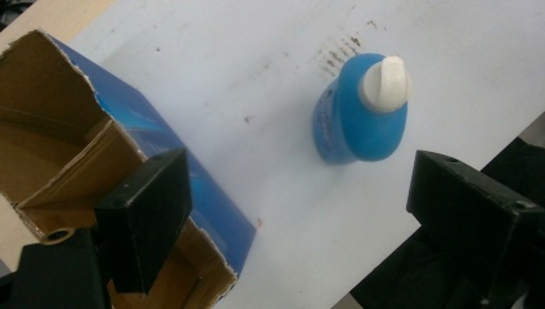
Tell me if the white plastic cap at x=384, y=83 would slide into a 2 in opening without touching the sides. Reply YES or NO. YES
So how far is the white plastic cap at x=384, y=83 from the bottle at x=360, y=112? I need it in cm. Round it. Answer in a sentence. The white plastic cap at x=384, y=83 and the bottle at x=360, y=112 sit about 3 cm from each other.
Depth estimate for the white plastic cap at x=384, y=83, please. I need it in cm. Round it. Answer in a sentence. The white plastic cap at x=384, y=83 appears at a camera distance of 17 cm.
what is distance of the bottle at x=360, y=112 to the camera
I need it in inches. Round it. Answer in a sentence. In this image, the depth of the bottle at x=360, y=112 is roughly 8 in.
